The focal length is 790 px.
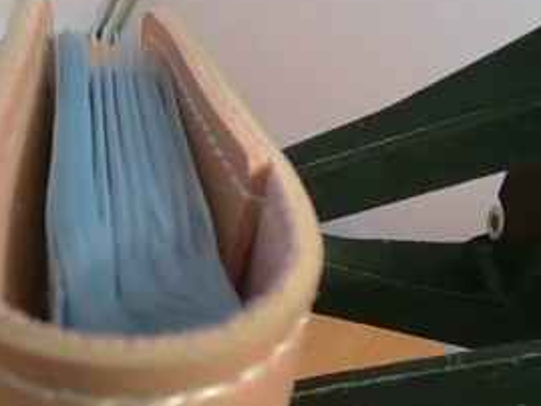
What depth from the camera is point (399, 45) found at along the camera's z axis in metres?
0.821

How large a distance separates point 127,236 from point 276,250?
0.036 ft

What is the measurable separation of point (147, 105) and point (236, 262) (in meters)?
0.025

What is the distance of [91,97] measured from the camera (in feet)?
0.247

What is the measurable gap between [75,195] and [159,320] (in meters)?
0.015

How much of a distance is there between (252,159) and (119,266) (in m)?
0.012

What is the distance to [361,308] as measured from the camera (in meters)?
0.140

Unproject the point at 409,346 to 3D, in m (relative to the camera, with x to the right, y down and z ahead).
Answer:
(0.130, 0.140, 0.789)

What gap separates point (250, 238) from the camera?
0.057 metres

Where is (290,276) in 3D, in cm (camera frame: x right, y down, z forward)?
(0.1, 0.4, 4.6)

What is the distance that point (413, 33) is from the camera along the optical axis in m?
0.813

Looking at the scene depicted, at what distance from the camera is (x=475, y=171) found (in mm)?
122

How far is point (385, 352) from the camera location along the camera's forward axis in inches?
29.91

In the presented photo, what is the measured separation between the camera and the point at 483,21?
30.75 inches

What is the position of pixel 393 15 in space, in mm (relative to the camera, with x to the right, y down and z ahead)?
(115, -183, 820)

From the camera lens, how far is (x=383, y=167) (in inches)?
4.65
